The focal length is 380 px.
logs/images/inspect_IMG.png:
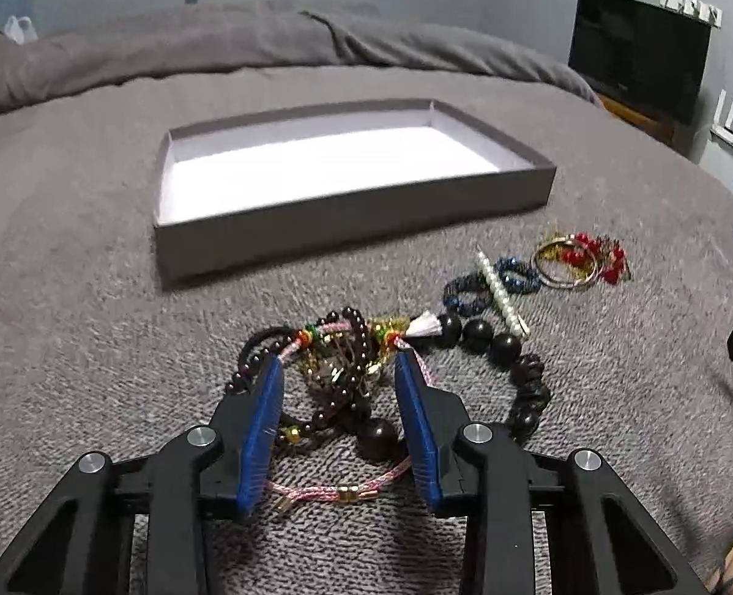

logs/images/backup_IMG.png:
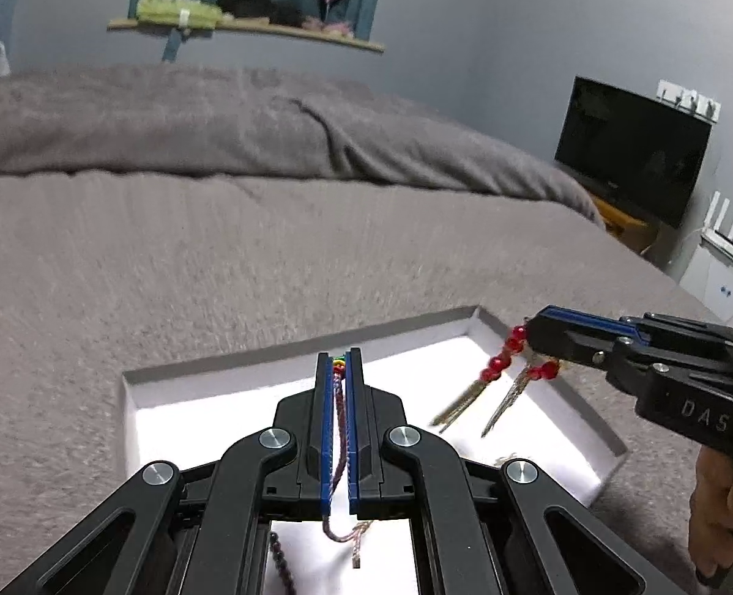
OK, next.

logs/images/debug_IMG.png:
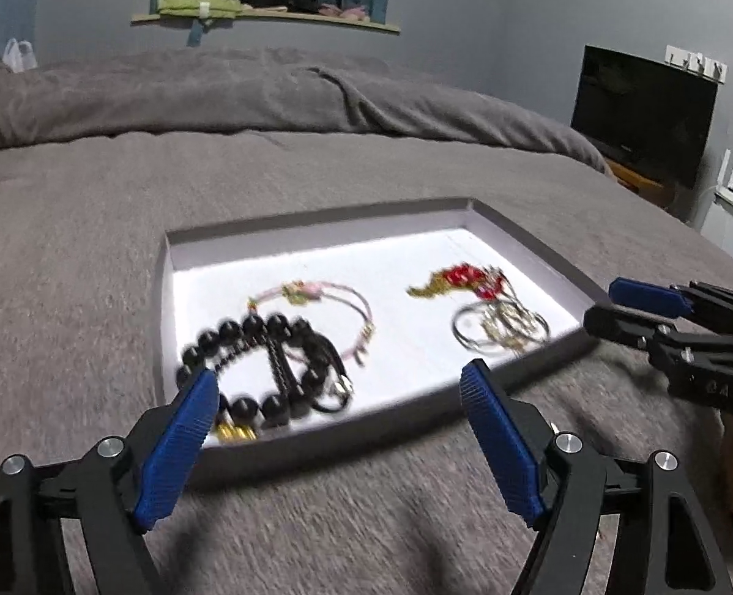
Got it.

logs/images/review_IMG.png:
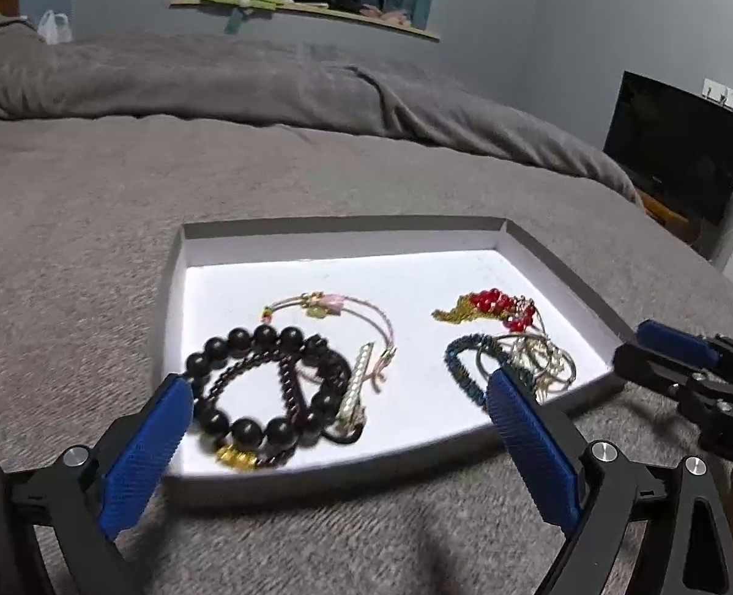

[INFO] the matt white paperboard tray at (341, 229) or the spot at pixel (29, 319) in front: the spot at pixel (29, 319)
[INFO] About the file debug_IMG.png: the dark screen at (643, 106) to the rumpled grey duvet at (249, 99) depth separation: 472 mm
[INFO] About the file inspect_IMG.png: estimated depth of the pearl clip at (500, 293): 186 mm
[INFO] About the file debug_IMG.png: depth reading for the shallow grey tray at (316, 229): 307 mm
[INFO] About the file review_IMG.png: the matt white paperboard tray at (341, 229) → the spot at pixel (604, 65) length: 2192 mm
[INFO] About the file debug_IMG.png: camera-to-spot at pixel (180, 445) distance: 82 mm
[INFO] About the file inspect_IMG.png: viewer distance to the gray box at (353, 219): 213 mm
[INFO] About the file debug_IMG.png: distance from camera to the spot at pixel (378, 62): 1192 mm
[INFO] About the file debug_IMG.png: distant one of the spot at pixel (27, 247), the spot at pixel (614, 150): the spot at pixel (614, 150)
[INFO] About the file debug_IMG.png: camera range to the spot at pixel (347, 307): 261 mm
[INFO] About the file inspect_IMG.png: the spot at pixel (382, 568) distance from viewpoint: 100 mm
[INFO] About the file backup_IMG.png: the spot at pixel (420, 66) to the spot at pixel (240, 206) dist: 2191 mm
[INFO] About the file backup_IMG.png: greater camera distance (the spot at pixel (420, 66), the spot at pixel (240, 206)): the spot at pixel (420, 66)
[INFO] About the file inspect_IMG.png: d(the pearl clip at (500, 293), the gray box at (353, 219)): 92 mm
